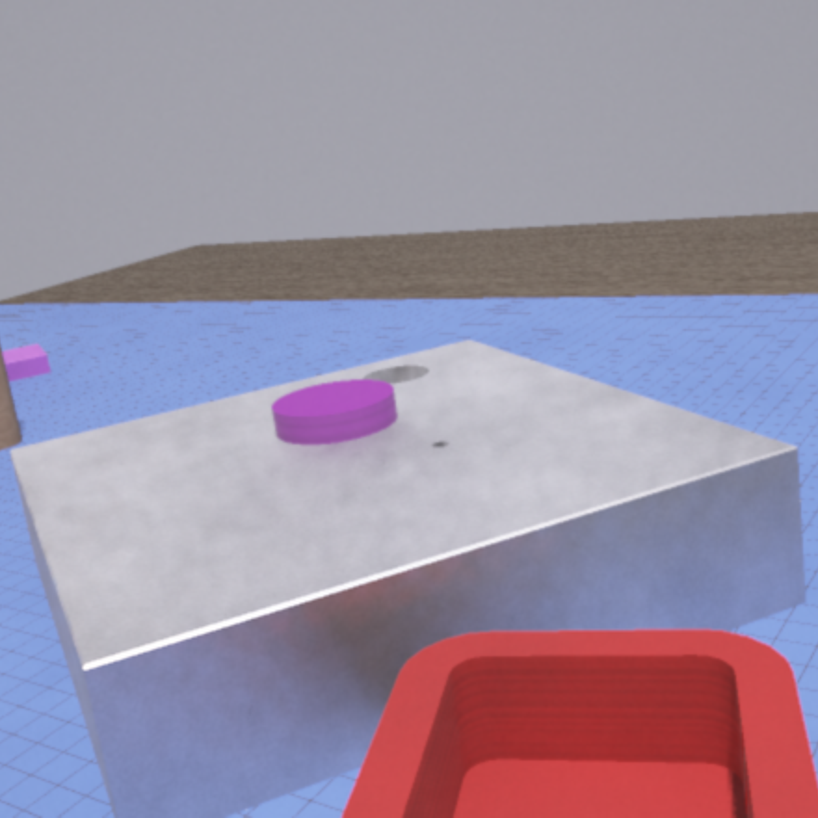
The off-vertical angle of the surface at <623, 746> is 0 degrees.
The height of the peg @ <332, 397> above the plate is 0.8 cm.
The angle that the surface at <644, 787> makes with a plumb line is 90 degrees.
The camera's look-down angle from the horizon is 16 degrees.
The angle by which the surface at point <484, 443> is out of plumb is 90 degrees.
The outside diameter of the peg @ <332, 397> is 3.4 cm.
